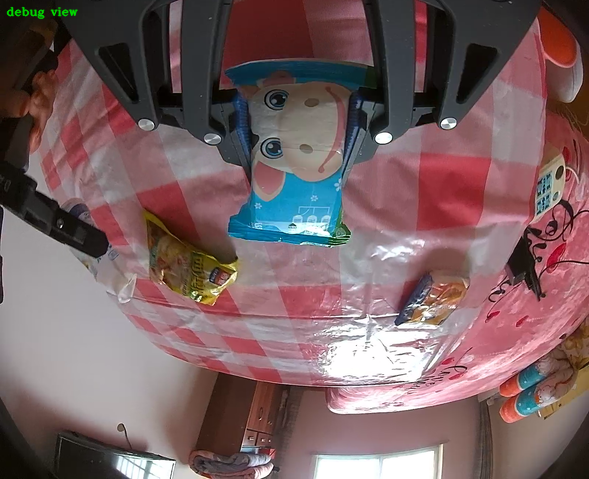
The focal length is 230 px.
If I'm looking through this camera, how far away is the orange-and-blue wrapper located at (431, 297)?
Roughly 167 millimetres from the viewpoint.
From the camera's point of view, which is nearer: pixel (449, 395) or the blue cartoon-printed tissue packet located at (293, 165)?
The blue cartoon-printed tissue packet located at (293, 165) sits closer.
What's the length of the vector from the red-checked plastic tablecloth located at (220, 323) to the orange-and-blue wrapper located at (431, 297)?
roughly 247 millimetres
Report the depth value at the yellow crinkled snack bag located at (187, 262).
The depth is 179 millimetres.
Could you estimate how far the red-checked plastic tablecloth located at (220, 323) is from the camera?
Roughly 268 millimetres from the viewpoint.
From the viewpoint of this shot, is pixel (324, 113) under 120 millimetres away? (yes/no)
yes
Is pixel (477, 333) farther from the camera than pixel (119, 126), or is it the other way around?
Pixel (477, 333) sits farther back.
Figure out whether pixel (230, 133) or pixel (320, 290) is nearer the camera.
Pixel (230, 133) is nearer.
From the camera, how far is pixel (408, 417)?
Maybe 1625 millimetres.
